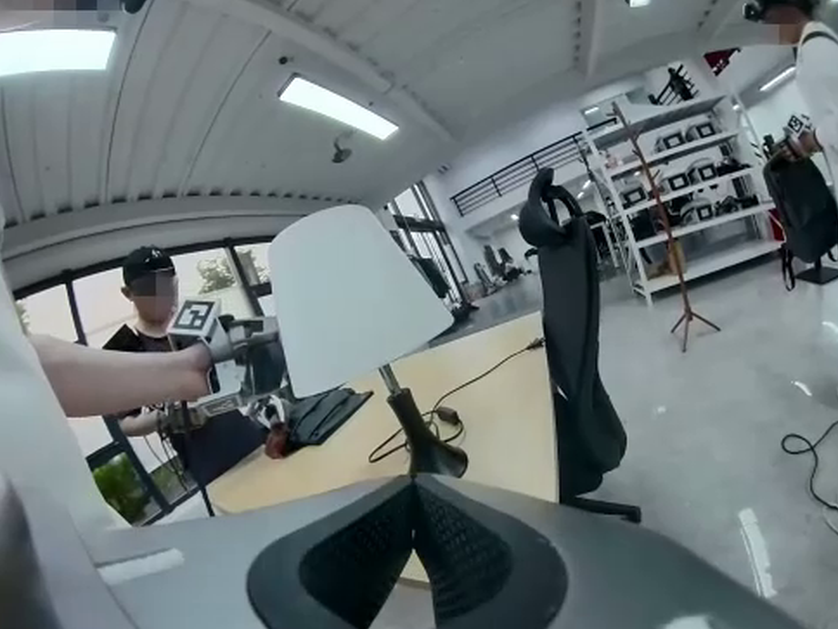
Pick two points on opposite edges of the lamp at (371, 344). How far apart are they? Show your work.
Physical size ≈ 15.3 cm
Edges: (286, 357), (437, 335)
Apparent size = √((437 − 286)² + (357 − 335)²) = 153 px
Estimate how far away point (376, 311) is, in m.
0.23
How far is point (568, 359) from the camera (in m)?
0.55
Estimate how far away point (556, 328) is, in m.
0.67
